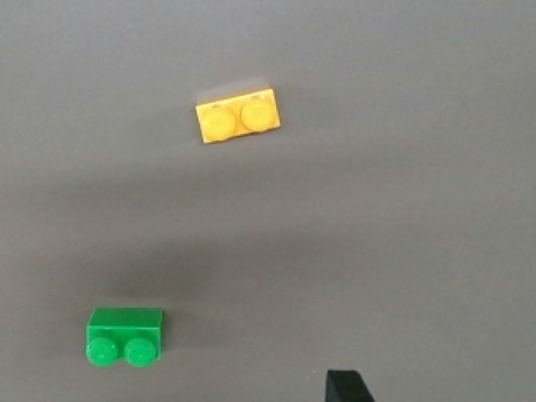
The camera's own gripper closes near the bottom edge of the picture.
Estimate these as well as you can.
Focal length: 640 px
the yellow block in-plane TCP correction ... Right by 59 millimetres, up by 54 millimetres
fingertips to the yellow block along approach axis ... 337 millimetres
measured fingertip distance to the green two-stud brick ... 389 millimetres
